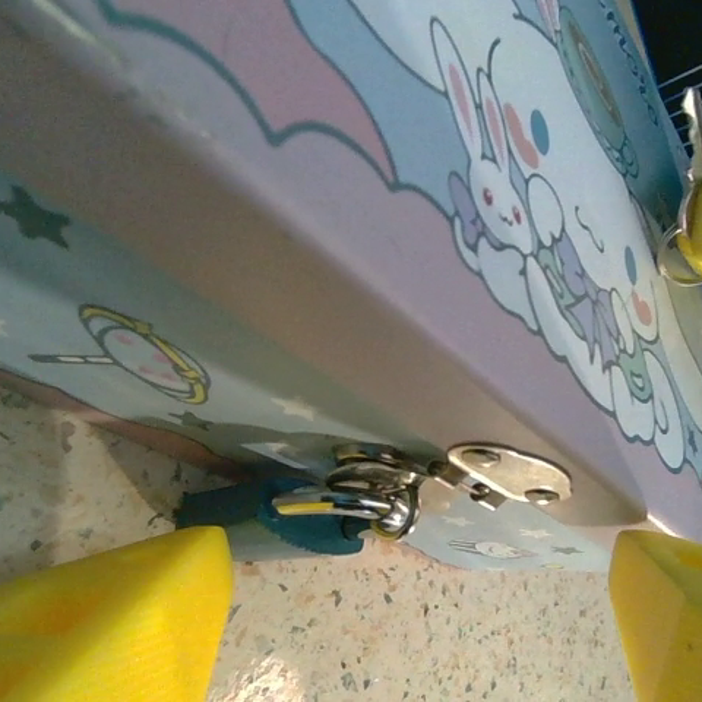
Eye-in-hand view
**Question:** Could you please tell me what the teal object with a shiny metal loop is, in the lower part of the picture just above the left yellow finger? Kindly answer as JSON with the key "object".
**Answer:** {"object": "padlock"}

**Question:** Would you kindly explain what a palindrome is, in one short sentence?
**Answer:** A palindrome is a word or phrase that reads the same forwards and backwards.

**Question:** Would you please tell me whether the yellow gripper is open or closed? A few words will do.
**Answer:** The gripper is open.

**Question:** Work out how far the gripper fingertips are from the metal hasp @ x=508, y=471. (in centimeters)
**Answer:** approx. 2.6 cm

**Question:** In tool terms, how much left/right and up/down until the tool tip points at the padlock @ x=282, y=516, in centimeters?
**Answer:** left by 2.2 cm, then up by 0.6 cm

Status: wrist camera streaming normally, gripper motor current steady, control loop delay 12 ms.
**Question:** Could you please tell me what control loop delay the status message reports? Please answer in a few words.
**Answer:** 12 ms

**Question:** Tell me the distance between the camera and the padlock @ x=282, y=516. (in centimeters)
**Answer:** approx. 9.3 cm

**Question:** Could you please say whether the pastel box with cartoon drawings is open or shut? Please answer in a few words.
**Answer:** It is shut.

